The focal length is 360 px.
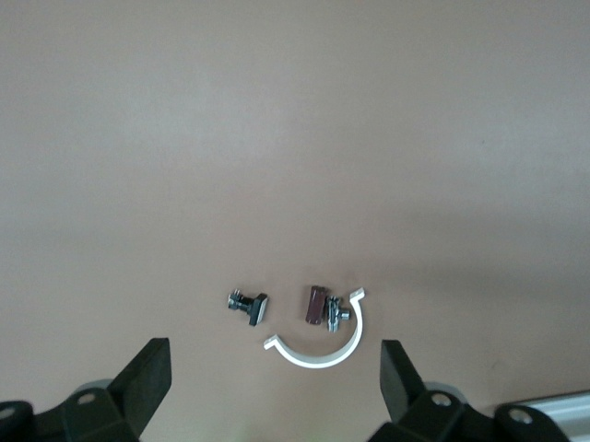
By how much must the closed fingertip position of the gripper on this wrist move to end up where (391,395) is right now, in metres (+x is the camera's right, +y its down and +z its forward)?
(0.045, 0.001, -0.033)

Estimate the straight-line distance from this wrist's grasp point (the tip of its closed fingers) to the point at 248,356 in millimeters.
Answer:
526

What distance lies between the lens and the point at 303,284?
2.037 feet

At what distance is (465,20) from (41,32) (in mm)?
674

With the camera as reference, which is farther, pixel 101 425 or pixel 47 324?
pixel 47 324

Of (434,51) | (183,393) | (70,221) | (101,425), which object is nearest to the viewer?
(101,425)

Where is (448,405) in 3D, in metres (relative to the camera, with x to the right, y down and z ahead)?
(0.043, 0.052, 0.102)

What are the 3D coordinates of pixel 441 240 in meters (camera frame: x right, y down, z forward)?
(0.237, 0.026, 0.590)

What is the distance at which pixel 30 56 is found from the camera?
588mm

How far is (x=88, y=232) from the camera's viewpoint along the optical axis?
635 millimetres

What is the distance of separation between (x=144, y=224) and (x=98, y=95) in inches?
8.95

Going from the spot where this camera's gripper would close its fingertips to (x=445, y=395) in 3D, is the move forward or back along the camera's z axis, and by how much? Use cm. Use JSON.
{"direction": "back", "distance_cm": 5.3}

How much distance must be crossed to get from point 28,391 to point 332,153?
746 mm

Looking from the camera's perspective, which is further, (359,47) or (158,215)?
(158,215)

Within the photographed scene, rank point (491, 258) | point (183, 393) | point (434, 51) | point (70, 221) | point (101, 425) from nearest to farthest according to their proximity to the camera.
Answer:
point (101, 425), point (434, 51), point (491, 258), point (70, 221), point (183, 393)

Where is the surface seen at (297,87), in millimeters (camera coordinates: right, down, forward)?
(-1, -218, 567)

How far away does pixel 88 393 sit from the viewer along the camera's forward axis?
107 mm

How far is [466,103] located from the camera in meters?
0.552

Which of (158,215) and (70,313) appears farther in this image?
(70,313)

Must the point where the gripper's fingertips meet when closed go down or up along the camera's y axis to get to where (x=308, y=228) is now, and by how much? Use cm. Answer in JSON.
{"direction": "up", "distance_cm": 5.6}

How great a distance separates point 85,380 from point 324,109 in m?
0.676

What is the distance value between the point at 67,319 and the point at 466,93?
0.800m

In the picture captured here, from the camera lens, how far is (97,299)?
0.655m

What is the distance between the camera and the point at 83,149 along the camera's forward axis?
61.0 cm

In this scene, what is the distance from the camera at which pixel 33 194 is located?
2.066ft

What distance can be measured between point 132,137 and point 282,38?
29.7 cm

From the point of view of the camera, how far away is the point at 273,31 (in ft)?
1.822
